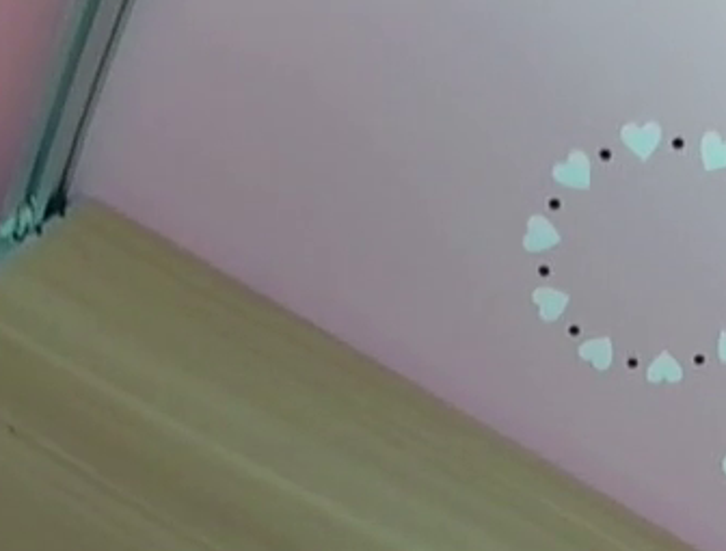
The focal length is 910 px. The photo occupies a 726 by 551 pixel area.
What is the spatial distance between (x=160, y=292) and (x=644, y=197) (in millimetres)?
298

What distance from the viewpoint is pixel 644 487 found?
59.6 centimetres

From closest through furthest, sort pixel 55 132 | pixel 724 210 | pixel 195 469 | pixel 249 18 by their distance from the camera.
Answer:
pixel 195 469 → pixel 724 210 → pixel 249 18 → pixel 55 132

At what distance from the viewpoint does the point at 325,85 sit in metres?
0.553

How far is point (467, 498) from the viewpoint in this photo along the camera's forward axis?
0.527 metres

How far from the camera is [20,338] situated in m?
0.466

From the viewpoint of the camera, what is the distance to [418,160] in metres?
0.555

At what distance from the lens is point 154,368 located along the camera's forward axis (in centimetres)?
49.6

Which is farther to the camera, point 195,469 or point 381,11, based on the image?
point 381,11

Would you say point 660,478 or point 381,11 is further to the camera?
point 660,478

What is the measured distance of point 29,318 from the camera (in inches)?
18.87

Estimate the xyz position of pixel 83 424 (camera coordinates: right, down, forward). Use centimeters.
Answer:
(-14.1, 7.3, 43.9)

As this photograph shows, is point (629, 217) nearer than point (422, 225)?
Yes

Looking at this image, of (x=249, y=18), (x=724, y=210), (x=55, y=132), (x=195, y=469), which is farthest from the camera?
(x=55, y=132)

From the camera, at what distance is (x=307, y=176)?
57.7 centimetres

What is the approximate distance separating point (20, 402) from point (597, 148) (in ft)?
1.153

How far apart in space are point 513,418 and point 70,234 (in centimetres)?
31.5

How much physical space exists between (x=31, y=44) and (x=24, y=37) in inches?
0.40

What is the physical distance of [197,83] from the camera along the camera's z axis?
0.573 metres

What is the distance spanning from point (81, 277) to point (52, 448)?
139 millimetres

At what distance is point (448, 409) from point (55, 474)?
0.895 feet

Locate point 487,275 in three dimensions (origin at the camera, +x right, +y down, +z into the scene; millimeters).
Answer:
(78, 0, 570)

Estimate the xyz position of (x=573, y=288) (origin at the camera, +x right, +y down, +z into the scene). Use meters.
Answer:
(0.131, 0.007, 0.558)
